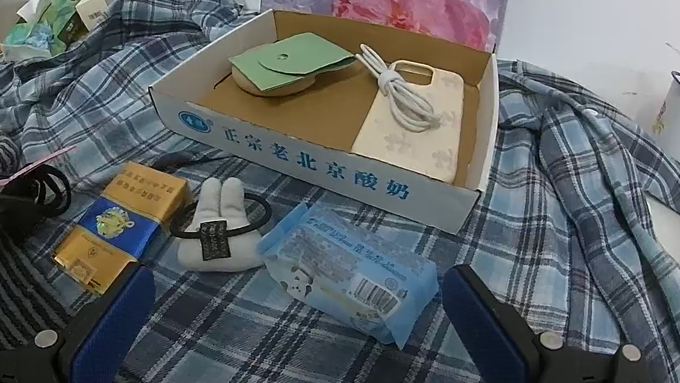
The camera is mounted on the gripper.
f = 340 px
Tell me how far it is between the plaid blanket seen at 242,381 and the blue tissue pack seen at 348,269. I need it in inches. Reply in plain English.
distance from the plaid blanket seen at 242,381 to the blue tissue pack seen at 348,269 is roughly 2.8 inches
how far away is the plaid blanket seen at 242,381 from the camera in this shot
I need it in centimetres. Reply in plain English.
The z-distance from the camera to the plaid blanket seen at 242,381 is 13.1 centimetres.
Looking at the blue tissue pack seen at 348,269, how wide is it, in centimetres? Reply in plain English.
To grasp the blue tissue pack seen at 348,269, the gripper must open about 4.3 centimetres.
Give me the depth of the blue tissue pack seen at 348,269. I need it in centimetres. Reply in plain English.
From where the picture was taken, the blue tissue pack seen at 348,269 is about 14.4 centimetres away.
